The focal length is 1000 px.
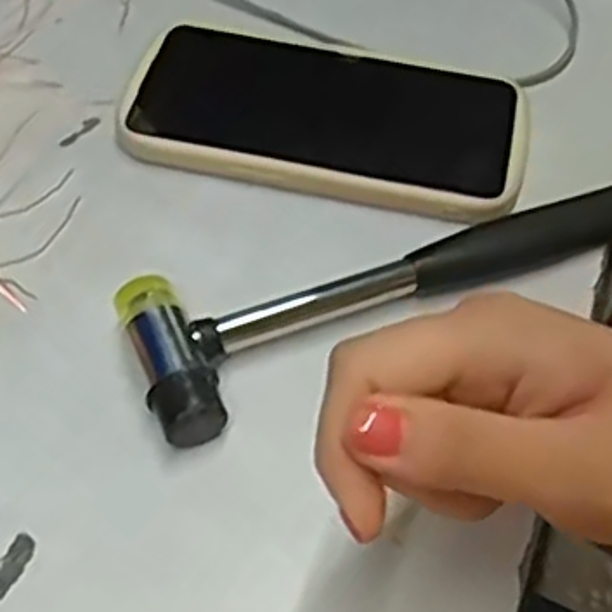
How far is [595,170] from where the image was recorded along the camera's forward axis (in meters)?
0.423

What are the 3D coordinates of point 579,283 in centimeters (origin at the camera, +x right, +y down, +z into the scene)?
(10.4, -0.9, 38.3)

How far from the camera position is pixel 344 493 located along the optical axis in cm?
24.6

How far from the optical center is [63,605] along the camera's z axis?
12.36 inches

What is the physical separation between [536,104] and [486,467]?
0.832 feet

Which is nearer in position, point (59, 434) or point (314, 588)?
point (314, 588)

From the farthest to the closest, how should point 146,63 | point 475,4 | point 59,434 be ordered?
point 475,4, point 146,63, point 59,434

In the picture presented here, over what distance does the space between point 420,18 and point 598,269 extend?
0.173 m

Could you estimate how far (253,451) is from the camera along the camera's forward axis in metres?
0.335

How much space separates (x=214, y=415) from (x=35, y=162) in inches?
5.94

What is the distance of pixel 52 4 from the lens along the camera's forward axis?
0.470 meters

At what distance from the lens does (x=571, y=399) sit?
24.2 centimetres

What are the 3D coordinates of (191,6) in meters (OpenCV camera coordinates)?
(-0.055, -0.144, 0.471)

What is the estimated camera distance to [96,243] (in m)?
0.385

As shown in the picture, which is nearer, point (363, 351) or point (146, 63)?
point (363, 351)

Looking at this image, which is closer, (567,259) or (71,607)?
(71,607)

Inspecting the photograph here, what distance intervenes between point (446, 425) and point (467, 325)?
1.10 inches

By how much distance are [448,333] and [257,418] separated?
0.362 feet

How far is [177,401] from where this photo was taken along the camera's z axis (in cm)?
33.0

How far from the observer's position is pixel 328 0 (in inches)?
19.38

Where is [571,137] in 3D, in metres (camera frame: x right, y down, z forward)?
(0.117, -0.074, 0.436)

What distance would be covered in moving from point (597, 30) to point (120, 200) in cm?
23.8

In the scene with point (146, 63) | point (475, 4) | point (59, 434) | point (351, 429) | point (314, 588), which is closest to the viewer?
point (351, 429)
